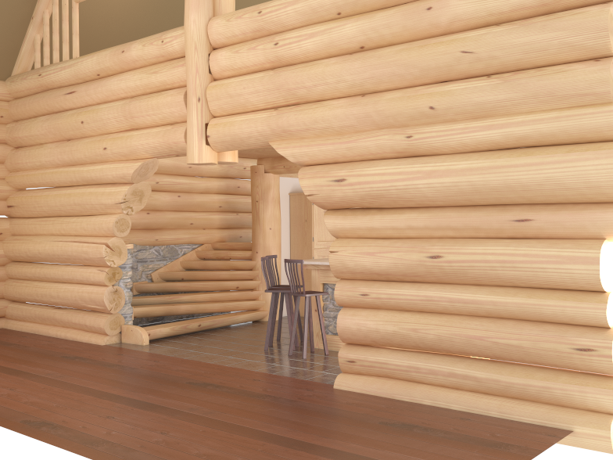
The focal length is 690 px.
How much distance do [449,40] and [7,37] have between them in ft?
28.0

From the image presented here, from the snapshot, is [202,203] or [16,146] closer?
[16,146]

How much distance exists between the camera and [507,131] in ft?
20.7

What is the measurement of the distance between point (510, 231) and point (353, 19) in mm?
2913

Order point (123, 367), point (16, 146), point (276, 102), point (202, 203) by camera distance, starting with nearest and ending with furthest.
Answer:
1. point (276, 102)
2. point (123, 367)
3. point (16, 146)
4. point (202, 203)

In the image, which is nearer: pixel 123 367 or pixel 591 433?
pixel 591 433

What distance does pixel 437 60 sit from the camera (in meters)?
6.78

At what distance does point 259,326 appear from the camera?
40.1 ft

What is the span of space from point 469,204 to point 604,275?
56.3 inches

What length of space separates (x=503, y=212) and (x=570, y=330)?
1.23 metres

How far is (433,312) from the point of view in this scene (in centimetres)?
695

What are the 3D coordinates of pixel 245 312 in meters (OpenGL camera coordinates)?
(-1.12, -1.50, -12.67)

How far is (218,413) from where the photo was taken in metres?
6.60

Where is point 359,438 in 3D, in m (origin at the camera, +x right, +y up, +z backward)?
(0.44, -1.73, -5.75)

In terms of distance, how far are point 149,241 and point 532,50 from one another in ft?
27.2

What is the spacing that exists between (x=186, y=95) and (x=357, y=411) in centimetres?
490

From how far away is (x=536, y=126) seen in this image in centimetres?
615

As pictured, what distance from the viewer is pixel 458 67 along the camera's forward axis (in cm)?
667

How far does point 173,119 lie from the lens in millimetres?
9562

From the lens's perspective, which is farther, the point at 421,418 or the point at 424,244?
the point at 424,244

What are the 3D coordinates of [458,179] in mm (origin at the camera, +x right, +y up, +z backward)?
(1446, 480, -6559)

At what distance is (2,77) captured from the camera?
12.5 meters

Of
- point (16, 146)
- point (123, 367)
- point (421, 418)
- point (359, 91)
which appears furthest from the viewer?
point (16, 146)
